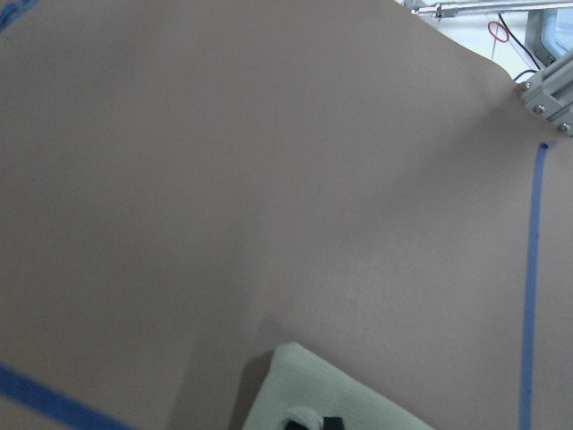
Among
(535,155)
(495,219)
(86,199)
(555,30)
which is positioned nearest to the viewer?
(86,199)

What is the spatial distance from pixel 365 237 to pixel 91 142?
0.583 feet

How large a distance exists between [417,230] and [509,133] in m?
0.17

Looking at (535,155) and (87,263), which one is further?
(535,155)

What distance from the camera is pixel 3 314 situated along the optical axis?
189 mm

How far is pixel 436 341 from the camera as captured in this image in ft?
0.88

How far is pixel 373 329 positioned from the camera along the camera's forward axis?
0.25 metres

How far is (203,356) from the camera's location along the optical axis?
8.33 inches

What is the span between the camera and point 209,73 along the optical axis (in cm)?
28.5

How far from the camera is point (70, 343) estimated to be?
194 mm

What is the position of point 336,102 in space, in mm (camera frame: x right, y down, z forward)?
(38, -88, 318)

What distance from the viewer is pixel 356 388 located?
0.23 metres

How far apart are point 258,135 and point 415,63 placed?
0.18 meters

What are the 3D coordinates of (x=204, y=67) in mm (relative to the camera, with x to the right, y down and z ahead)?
(-56, -103, 286)

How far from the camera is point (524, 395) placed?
10.85 inches

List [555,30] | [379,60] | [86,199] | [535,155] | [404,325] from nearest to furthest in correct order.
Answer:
[86,199] → [404,325] → [379,60] → [535,155] → [555,30]

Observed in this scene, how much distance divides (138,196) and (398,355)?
18.0 centimetres

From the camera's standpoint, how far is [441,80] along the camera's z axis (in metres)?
0.38

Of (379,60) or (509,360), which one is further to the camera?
(379,60)

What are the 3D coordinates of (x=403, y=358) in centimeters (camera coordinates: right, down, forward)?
(7.1, 8.6, 25.4)

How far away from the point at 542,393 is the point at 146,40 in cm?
35.7

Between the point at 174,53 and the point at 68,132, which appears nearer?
the point at 68,132
